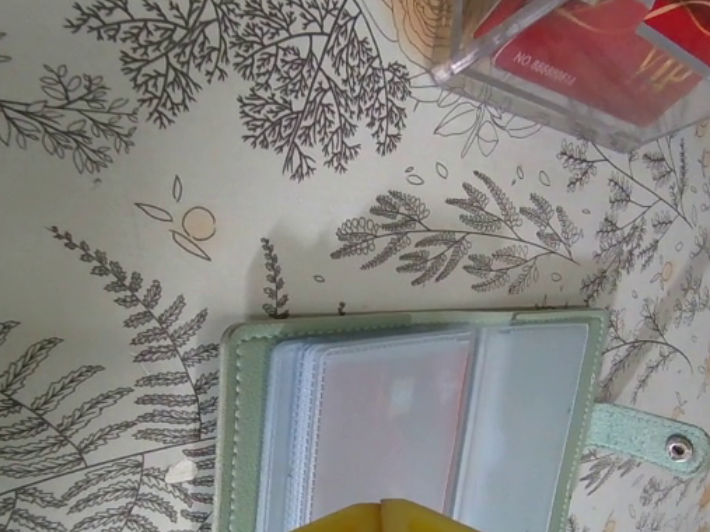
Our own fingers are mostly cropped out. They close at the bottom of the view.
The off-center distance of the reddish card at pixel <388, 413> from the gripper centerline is 0.1 in to the right.
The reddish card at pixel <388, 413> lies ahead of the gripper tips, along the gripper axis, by 2.1 in.
